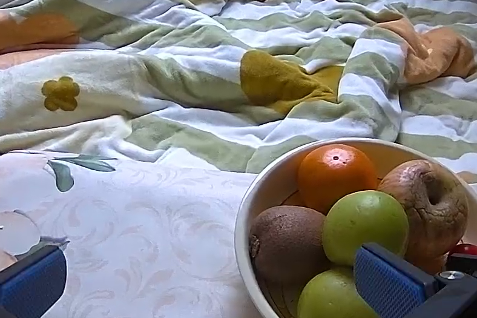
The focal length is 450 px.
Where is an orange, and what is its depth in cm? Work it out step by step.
Location: (332, 172)
Edges: (299, 192), (368, 156)
Size in pixels = √((368 − 299)² + (192 − 156)²) = 78 px
Physical size ≈ 5.6 cm
Depth = focal length × physical size ÷ size in pixels = 450 × 5.6 ÷ 78 = 32.3 cm
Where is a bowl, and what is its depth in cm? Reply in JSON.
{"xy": [275, 183], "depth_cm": 32.8}
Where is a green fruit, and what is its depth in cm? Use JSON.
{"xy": [365, 216], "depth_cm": 24.0}
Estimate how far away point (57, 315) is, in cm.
27.5
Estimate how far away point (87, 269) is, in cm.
30.4
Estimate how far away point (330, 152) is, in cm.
31.6
